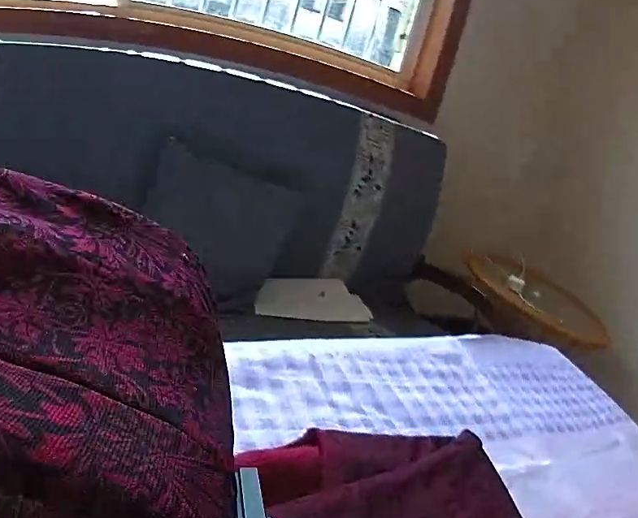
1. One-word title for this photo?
Lounge
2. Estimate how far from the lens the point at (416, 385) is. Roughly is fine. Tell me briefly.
0.54 m from the camera.
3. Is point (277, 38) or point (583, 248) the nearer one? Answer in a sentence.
Point (277, 38) is in front.
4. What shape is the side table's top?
The side table's top is round.
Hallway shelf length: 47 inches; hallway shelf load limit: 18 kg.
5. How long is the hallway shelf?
The hallway shelf is 47 inches long.
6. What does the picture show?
A tilted view of a room with a dark sofa under a window, a white-covered surface with dark red fabric on it, patterned red and black fabric on the left, and a small side table on the right.
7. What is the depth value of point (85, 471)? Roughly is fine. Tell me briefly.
About 0.07 m from the camera.
